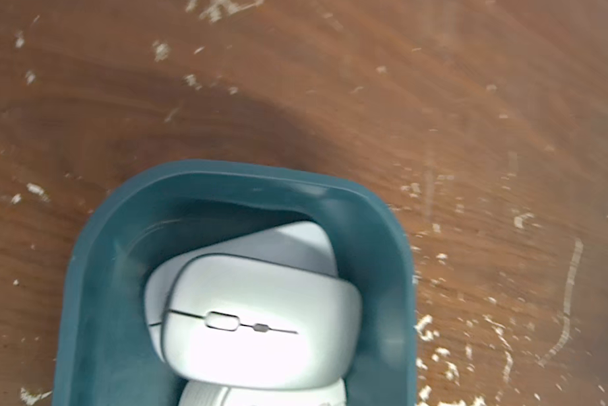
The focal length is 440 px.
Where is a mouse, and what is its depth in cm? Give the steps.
Position in the image: (261, 325)
Edge pixels: (165, 310), (355, 341)
Span in the image = √((355 − 165)² + (341 − 310)²) = 193 px
Physical span ≈ 9.9 cm
Distance from the camera = focal length × physical span ÷ span in the image = 440 × 9.9 ÷ 193 = 22.6 cm
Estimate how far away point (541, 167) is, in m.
0.40
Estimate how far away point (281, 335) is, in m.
0.22
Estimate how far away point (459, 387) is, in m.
0.33
